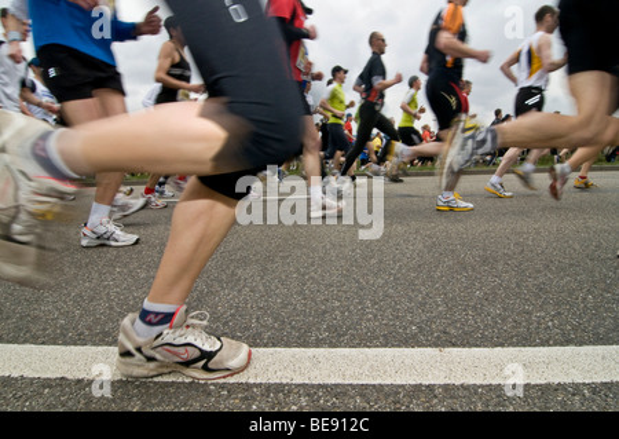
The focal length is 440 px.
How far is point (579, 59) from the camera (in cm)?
163.9
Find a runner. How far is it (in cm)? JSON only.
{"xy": [528, 92], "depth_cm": 360.6}
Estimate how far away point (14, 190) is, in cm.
81.5
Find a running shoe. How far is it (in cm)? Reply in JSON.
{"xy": [180, 350], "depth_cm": 99.0}
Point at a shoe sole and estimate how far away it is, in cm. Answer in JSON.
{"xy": [172, 368], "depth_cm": 101.9}
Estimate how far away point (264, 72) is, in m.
0.842
